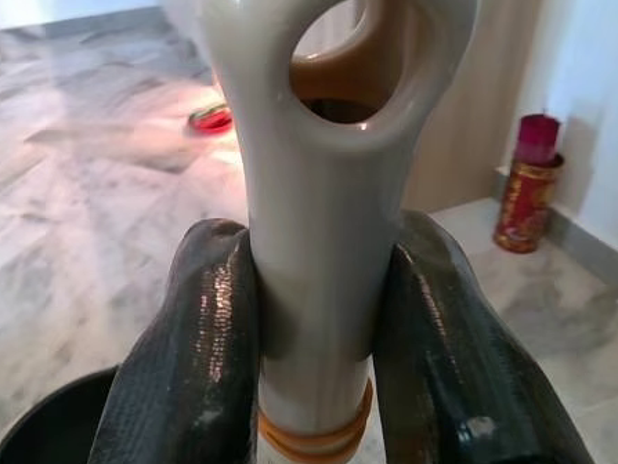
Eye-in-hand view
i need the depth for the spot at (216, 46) About 6.2 centimeters
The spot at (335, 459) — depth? About 11.3 centimeters
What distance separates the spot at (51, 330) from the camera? About 107.2 centimeters
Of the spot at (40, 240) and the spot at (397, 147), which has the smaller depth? The spot at (397, 147)
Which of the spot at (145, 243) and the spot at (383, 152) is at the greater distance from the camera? The spot at (145, 243)
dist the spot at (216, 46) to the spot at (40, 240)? About 137.5 centimeters
